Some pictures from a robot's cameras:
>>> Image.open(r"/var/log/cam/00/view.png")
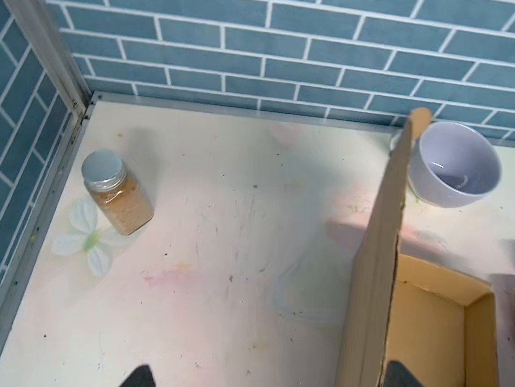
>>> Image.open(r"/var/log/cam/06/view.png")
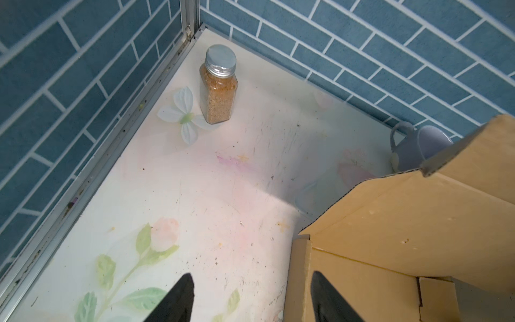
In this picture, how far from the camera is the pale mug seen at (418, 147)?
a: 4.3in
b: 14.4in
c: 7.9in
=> b: 14.4in
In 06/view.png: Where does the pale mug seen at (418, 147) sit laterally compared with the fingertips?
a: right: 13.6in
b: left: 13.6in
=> a: right: 13.6in
